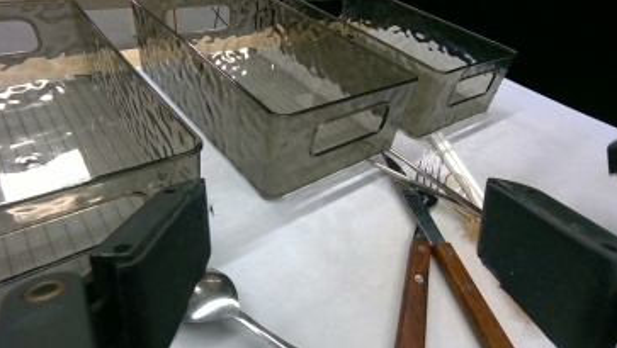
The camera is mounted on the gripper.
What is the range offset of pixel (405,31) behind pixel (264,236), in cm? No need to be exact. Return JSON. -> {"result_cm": 27}
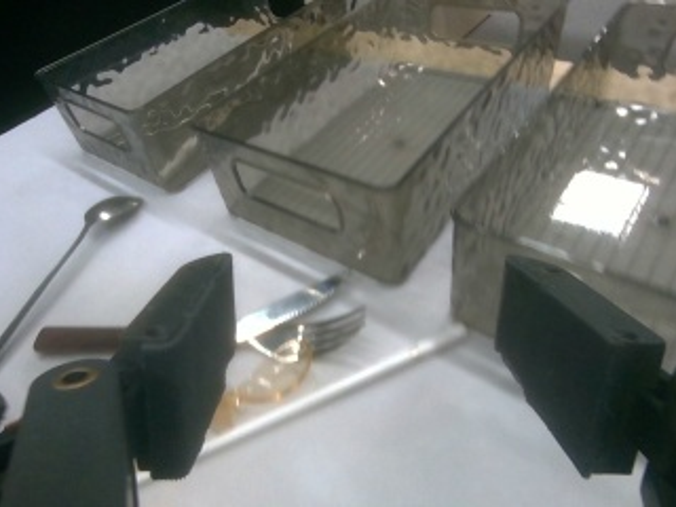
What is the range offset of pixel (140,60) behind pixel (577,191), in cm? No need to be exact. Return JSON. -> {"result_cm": 14}
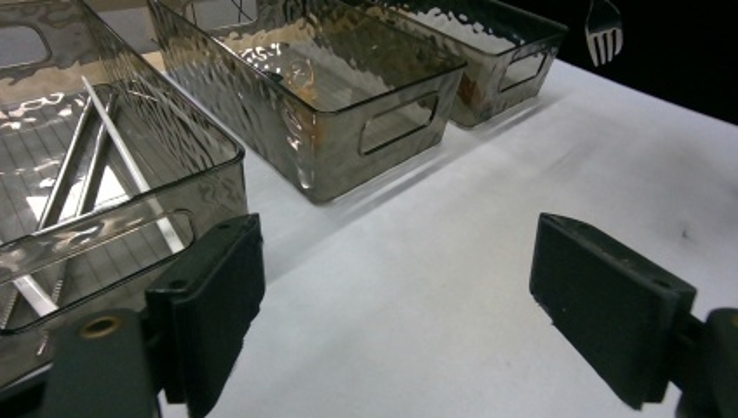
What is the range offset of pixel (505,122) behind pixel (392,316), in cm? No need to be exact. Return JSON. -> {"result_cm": 18}
